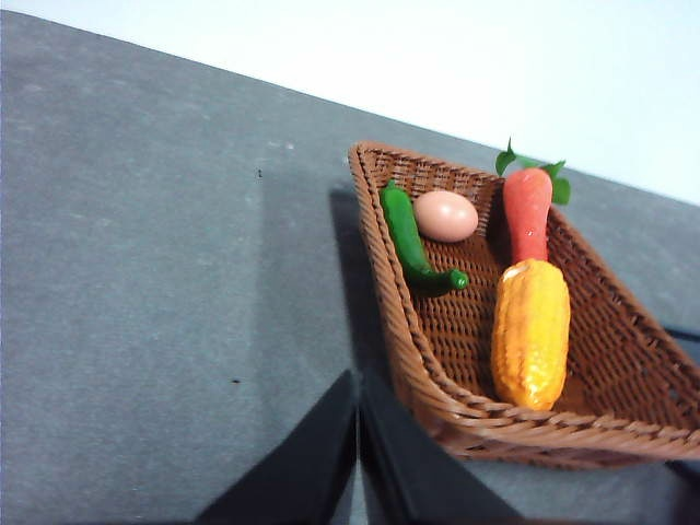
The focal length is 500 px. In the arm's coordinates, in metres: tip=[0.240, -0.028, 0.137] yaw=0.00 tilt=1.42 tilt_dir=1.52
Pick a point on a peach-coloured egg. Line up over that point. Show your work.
Peach-coloured egg: pixel (445, 218)
Going straight down, the gripper lands: below the image
Gap right in the image ≈ 0.096 m
Gap up in the image ≈ 0.290 m
Image right, in the arm's axes = (cos(yaw), sin(yaw)) = (cos(0.00), sin(0.00)) = (1.000, 0.000)
Image up, in the arm's axes = (-sin(yaw), cos(yaw)) = (0.000, 1.000)
Move = gap right * image right + gap up * image up = 0.096 * (1.000, 0.000) + 0.290 * (0.000, 1.000) = (0.096, 0.290) m
New position = tip + move = (0.240, -0.028) + (0.096, 0.290) = (0.336, 0.262) m
Length of the move = sqrt(0.096^2 + 0.290^2) = 0.305 m
Lined up already (within 0.02 m)? 0.305 >= 0.02, so no
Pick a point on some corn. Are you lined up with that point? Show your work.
Corn: pixel (533, 312)
Going straight down, the gripper lands: below the image
Gap right in the image ≈ 0.127 m
Gap up in the image ≈ 0.156 m
Image right, in the arm's axes = (cos(yaw), sin(yaw)) = (cos(0.00), sin(0.00)) = (1.000, 0.000)
Image up, in the arm's axes = (-sin(yaw), cos(yaw)) = (0.000, 1.000)
Move = gap right * image right + gap up * image up = 0.127 * (1.000, 0.000) + 0.156 * (0.000, 1.000) = (0.127, 0.156) m
New position = tip + move = (0.240, -0.028) + (0.127, 0.156) = (0.367, 0.128) m
Length of the move = sqrt(0.127^2 + 0.156^2) = 0.201 m
Lined up (within 0.02 m)? 0.201 >= 0.02, so no
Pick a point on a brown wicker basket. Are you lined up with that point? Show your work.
Brown wicker basket: pixel (628, 407)
Going straight down, the gripper lands: below the image
Gap right in the image ≈ 0.201 m
Gap up in the image ≈ 0.132 m
Image right, in the arm's axes = (cos(yaw), sin(yaw)) = (cos(0.00), sin(0.00)) = (1.000, 0.000)
Image up, in the arm's axes = (-sin(yaw), cos(yaw)) = (0.000, 1.000)
Move = gap right * image right + gap up * image up = 0.201 * (1.000, 0.000) + 0.132 * (0.000, 1.000) = (0.201, 0.132) m
New position = tip + move = (0.240, -0.028) + (0.201, 0.132) = (0.441, 0.104) m
Length of the move = sqrt(0.201^2 + 0.132^2) = 0.240 m
Lined up (within 0.02 m)? 0.240 >= 0.02, so no
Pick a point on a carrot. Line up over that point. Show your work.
Carrot: pixel (528, 186)
Going straight down, the gripper lands: below the image
Gap right in the image ≈ 0.162 m
Gap up in the image ≈ 0.317 m
Image right, in the arm's axes = (cos(yaw), sin(yaw)) = (cos(0.00), sin(0.00)) = (1.000, 0.000)
Image up, in the arm's axes = (-sin(yaw), cos(yaw)) = (0.000, 1.000)
Move = gap right * image right + gap up * image up = 0.162 * (1.000, 0.000) + 0.317 * (0.000, 1.000) = (0.162, 0.317) m
New position = tip + move = (0.240, -0.028) + (0.162, 0.317) = (0.402, 0.289) m
Length of the move = sqrt(0.162^2 + 0.317^2) = 0.356 m
Lined up already (within 0.02 m)? 0.356 >= 0.02, so no
